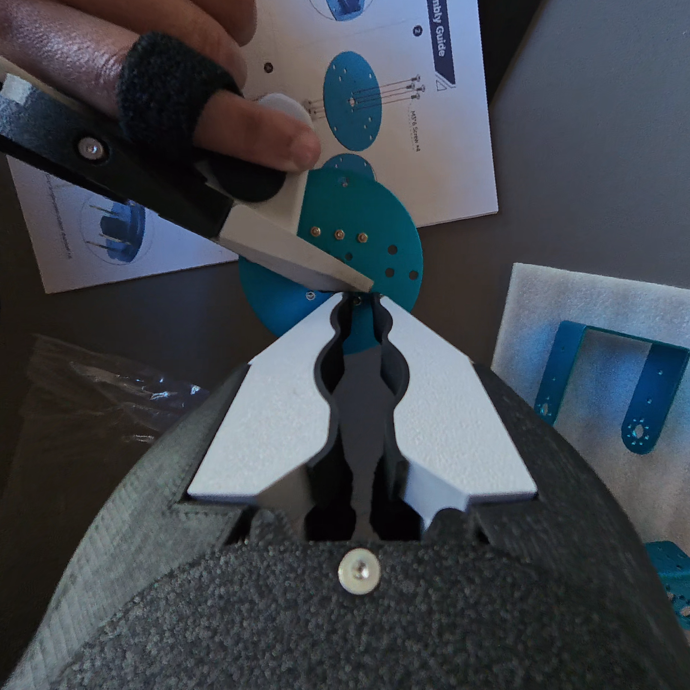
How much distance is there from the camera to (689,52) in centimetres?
16.7

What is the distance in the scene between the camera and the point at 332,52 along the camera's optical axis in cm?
18.7

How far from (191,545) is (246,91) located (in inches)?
8.91

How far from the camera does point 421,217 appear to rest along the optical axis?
19.9 centimetres

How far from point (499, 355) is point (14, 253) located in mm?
311

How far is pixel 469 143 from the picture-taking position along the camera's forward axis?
18.7 cm

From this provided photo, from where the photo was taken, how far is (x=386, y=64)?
185mm

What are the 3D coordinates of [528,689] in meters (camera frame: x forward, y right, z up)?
(0.040, 0.021, -0.039)

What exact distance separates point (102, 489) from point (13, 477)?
6.4 cm

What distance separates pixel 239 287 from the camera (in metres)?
0.22

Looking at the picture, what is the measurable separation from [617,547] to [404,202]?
186 mm

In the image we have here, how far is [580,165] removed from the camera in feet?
0.60

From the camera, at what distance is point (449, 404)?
0.08 metres

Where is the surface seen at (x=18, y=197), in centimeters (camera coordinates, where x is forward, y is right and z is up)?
(22.4, -20.0, 9.2)

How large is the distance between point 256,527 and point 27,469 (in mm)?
290

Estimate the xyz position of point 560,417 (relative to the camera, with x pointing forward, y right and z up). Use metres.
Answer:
(0.206, 0.135, -0.044)

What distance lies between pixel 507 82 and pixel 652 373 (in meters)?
0.18

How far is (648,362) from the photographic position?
0.626 ft
